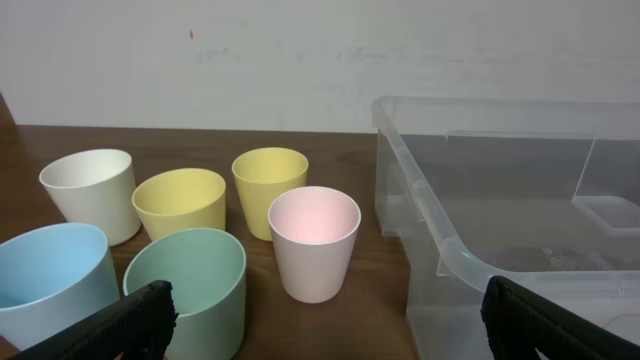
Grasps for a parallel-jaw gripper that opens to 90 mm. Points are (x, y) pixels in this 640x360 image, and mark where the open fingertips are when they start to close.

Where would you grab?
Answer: [[261, 235], [367, 236]]

